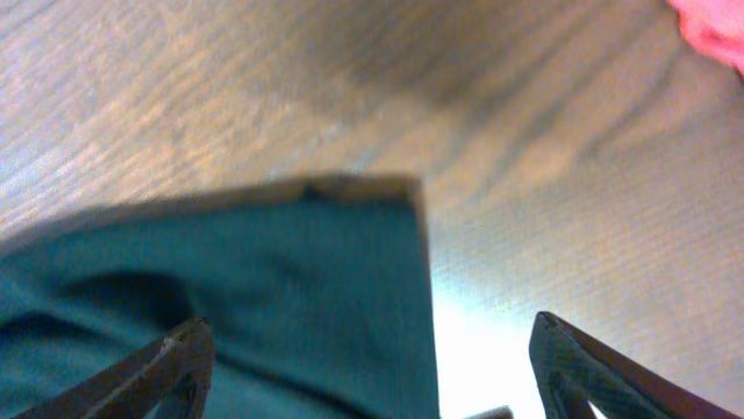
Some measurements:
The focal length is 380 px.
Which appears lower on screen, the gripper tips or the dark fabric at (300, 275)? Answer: The gripper tips
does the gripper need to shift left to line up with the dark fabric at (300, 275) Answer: Yes
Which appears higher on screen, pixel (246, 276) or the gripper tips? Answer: Pixel (246, 276)
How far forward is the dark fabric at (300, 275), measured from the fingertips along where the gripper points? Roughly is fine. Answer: 9 centimetres
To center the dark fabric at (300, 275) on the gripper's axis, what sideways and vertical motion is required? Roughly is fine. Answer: Left: 4 centimetres; down: 4 centimetres
